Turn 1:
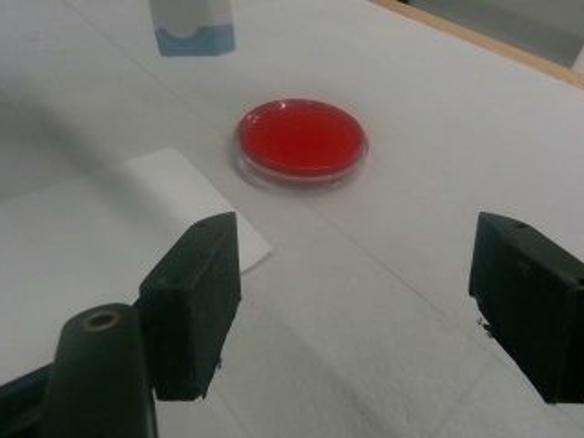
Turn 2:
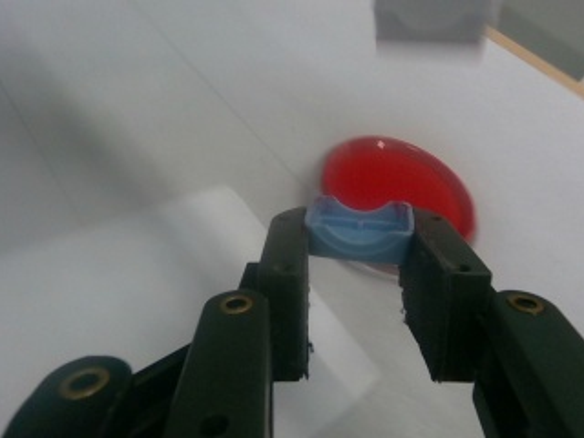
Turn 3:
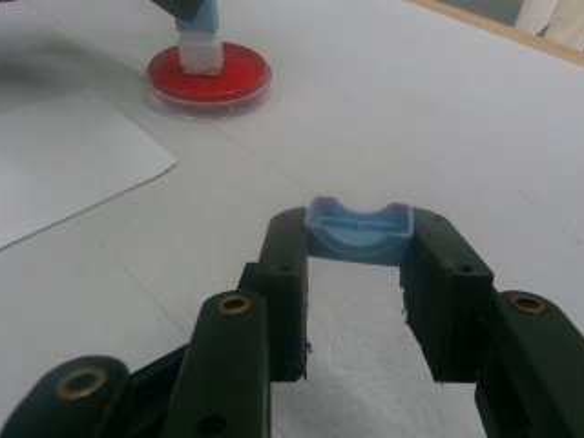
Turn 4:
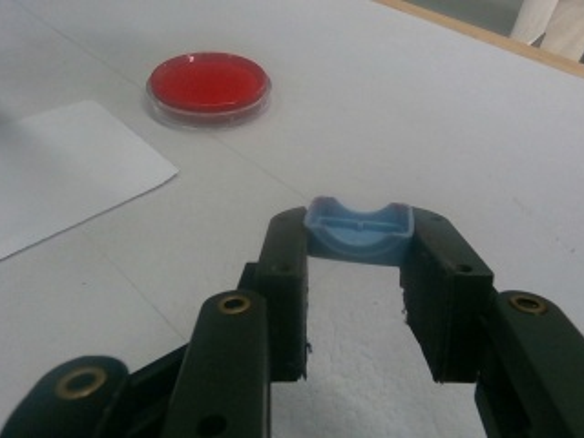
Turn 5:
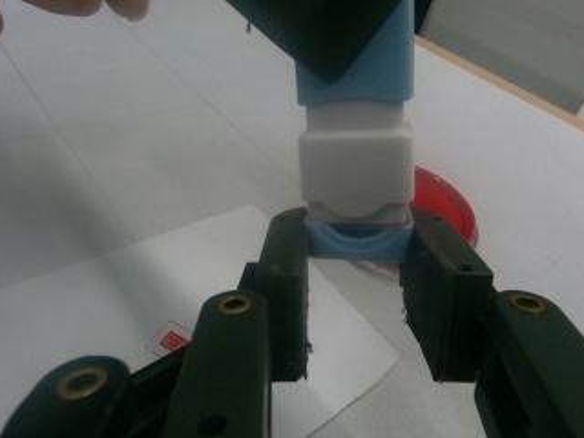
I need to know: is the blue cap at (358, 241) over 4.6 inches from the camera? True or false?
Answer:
false
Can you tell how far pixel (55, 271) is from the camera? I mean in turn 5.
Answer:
around 6.3 inches
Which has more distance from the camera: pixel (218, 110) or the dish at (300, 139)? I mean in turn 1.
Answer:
pixel (218, 110)
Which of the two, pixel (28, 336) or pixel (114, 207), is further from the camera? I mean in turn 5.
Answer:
pixel (114, 207)
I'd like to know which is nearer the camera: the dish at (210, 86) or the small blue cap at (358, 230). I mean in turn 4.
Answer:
the small blue cap
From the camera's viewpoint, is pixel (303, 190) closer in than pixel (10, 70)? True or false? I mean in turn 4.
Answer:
true
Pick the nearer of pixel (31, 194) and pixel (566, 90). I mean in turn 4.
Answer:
pixel (31, 194)
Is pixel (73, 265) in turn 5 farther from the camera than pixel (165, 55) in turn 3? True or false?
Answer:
false
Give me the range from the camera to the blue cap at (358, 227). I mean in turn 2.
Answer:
around 3.2 inches
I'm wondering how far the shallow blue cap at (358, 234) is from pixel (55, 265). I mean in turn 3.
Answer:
around 5.6 inches
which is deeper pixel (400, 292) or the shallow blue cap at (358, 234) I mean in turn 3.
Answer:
pixel (400, 292)
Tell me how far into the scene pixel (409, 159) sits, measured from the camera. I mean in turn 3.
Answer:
around 9.0 inches
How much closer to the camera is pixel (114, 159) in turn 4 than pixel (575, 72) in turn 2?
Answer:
45.0 inches
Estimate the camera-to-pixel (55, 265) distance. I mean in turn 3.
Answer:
around 6.7 inches
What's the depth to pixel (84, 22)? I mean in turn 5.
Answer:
around 12.9 inches
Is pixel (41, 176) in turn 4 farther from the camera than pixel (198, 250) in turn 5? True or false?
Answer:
true
